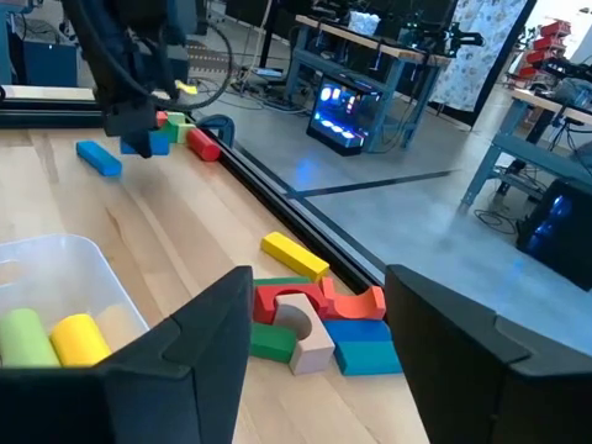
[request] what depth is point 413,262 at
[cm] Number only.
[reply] 229.4
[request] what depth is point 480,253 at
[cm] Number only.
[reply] 257.3
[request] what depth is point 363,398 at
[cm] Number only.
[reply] 32.0
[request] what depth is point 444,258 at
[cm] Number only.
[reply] 240.1
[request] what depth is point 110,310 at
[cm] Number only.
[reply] 29.0
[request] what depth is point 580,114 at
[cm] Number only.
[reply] 226.2
